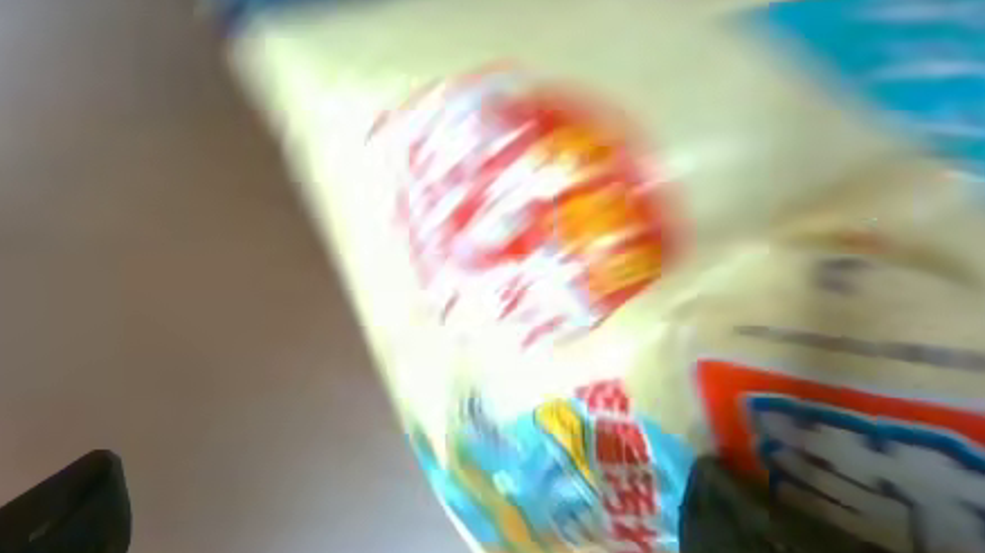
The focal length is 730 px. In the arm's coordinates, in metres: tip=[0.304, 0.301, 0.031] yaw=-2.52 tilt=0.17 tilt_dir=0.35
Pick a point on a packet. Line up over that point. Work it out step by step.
Packet: at (657, 205)
Where the gripper would land: (439, 338)
Gap right in the picture ≈ 0.029 m
Gap up in the picture ≈ 0.037 m
Picture right, in the arm's axes = (cos(yaw), sin(yaw)) = (cos(-2.52), sin(-2.52)) = (-0.813, -0.582)
Picture up, in the arm's axes = (-sin(yaw), cos(yaw)) = (0.582, -0.813)
Move = gap right * picture right + gap up * picture up = 0.029 * (-0.813, -0.582) + 0.037 * (0.582, -0.813) = (-0.002, -0.047) m
New position = tip + move = (0.304, 0.301) + (-0.002, -0.047) = (0.302, 0.254) m
Distance to move = sqrt((-0.002)^2 + (-0.047)^2) = 0.047 m
Lined up before moving (within 0.02 m)? 0.047 >= 0.02, so no
